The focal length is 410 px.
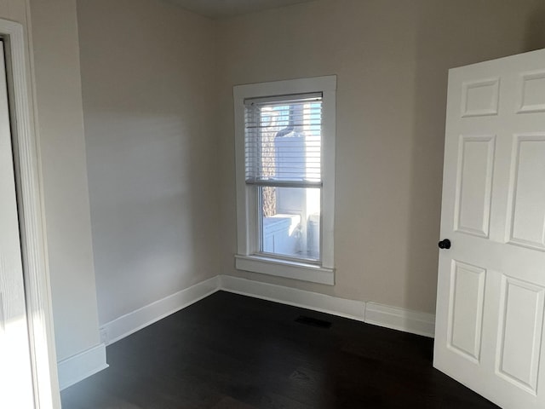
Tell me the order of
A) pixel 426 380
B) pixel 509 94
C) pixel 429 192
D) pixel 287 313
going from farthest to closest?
pixel 287 313
pixel 429 192
pixel 426 380
pixel 509 94

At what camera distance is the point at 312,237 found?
3.78m

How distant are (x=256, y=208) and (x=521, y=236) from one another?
239 centimetres

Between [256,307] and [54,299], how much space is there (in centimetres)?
180

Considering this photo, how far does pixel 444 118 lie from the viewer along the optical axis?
9.75 feet

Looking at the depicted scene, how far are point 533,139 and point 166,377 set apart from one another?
2575 millimetres

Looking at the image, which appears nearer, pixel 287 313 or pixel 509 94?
pixel 509 94

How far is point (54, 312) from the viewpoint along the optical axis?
2.48m

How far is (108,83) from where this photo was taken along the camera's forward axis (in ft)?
9.77

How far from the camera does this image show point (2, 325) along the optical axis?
6.28 feet

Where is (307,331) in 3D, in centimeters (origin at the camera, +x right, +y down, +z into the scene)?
(29, 103, 330)

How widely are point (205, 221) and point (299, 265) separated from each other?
1.03 metres

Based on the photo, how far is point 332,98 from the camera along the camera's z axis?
133 inches

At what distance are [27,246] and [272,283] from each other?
2369mm

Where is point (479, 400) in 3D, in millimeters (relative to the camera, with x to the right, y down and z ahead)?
(1231, 1160, 2418)

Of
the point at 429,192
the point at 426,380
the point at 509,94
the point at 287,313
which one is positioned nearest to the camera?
the point at 509,94

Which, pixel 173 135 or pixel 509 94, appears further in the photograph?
pixel 173 135

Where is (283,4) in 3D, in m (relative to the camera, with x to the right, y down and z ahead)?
(0.10, -1.69, 3.45)

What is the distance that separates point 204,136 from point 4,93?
213cm

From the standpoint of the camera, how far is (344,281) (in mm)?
3562

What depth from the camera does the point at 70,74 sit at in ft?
8.06

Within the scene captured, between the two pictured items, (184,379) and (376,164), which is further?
(376,164)

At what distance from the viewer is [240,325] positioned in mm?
3414
